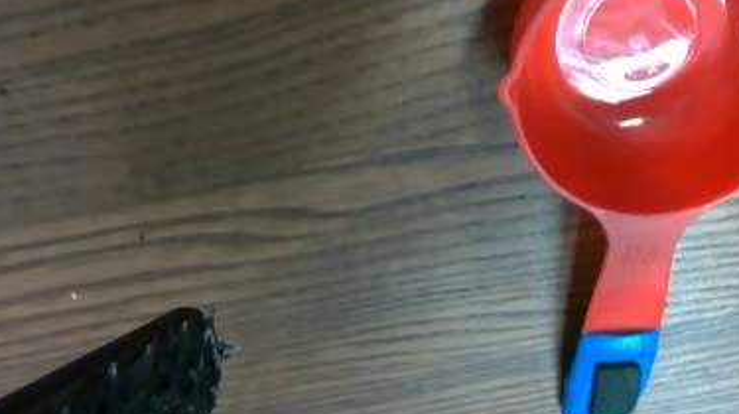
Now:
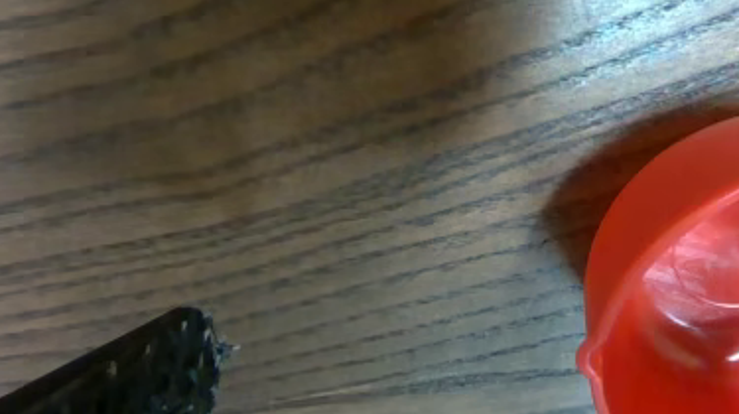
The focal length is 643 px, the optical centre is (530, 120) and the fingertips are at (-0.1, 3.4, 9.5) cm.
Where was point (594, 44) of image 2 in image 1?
out of view
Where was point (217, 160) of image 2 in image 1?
out of view
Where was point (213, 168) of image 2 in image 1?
out of view
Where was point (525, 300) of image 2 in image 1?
[468, 85]
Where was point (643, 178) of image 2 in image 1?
out of view
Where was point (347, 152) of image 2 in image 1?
out of view
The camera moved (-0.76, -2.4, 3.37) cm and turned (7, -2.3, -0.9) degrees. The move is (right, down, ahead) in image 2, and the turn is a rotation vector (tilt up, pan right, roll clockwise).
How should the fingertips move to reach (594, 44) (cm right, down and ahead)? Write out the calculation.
Same point in image 1: out of view, so can't triangulate
Estimated depth ≈ 10.9 cm
Right of the camera = (x - centre x) × depth / focal length = (594 - 530) × 10.9 / 643 = 1.1 cm
Down from the camera = (y - centre y) × depth / focal length = (44 - 120) × 10.9 / 643 = -1.3 cm
From the fingertips = (right, down, depth) - fingertips = (1.1, -1.3, 10.9) - (-0.1, 3.4, 9.5) = (1.2, -4.7, 1.4) cm
Between the fingers? no
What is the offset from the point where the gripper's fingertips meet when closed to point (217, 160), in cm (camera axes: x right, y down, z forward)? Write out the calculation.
Same point in image 1: out of view, so can't triangulate
Estimated depth ≈ 11.1 cm
Right of the camera = (x - centre x) × depth / focal length = (217 - 530) × 11.1 / 643 = -5.4 cm
Down from the camera = (y - centre y) × depth / focal length = (160 - 120) × 11.1 / 643 = 0.7 cm
From the fingertips = (right, down, depth) - fingertips = (-5.4, 0.7, 11.1) - (-0.1, 3.4, 9.5) = (-5.3, -2.7, 1.6) cm
Between the fingers? no
